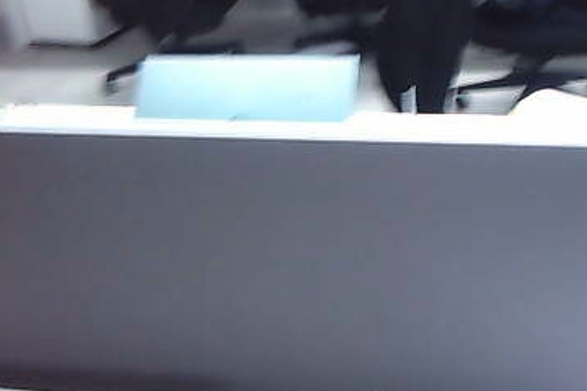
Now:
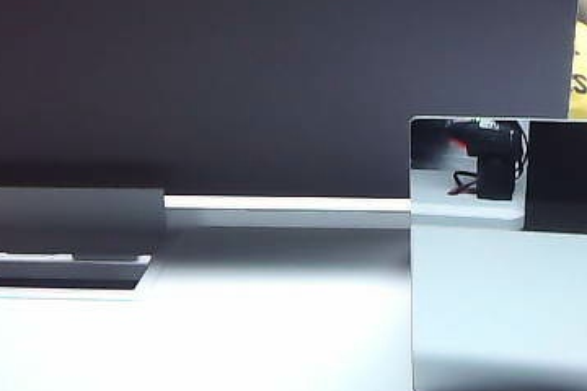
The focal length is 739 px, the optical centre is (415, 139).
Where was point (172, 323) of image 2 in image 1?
out of view
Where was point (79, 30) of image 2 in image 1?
[133, 254]
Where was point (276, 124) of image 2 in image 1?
[340, 349]
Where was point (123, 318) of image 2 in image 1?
out of view
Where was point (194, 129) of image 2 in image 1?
[253, 348]
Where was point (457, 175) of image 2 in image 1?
out of view
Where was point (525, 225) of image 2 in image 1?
out of view
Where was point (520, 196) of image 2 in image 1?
out of view
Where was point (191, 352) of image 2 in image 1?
out of view
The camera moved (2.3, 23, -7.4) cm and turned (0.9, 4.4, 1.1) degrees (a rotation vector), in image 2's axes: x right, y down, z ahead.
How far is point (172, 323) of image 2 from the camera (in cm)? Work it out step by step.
Match in image 1: out of view, so can't triangulate
Depth by eye: about 66.9 cm
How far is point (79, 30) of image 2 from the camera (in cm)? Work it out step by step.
Match in image 1: (133, 254)
Lens distortion: small
Without the rotation = (133, 254) rotated by (-0.9, -4.4, -1.1) degrees = (68, 276)
Parallax in y = 276 - 30 = 246 px
Pixels from centre = 276 - 139 = 137 px
Depth = (focal length * move down - pixels from centre * move ahead) / parallax = (739 * 23 - 137 * (-7.4)) / 246 = (16997 - (-1013.8)) / 246 = 18010.8 / 246 = 73.2 cm
